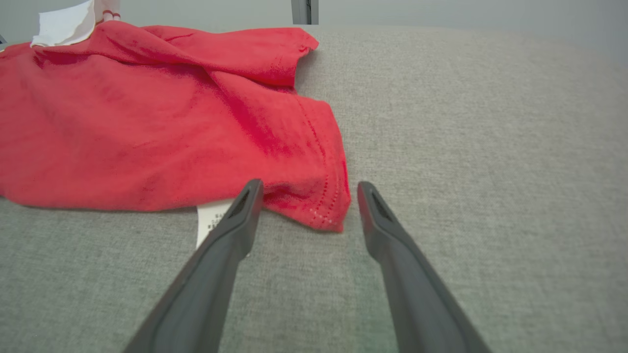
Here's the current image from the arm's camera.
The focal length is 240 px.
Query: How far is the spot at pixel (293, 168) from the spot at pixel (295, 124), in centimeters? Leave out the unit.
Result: 2.9
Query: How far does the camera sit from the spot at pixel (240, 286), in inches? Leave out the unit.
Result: 4.0
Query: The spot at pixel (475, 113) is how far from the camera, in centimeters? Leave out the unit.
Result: 16.9
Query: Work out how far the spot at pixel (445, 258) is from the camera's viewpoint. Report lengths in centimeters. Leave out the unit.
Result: 10.7
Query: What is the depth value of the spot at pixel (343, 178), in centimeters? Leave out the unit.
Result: 12.6
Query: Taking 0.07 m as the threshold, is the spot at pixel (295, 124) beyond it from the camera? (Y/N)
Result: Y
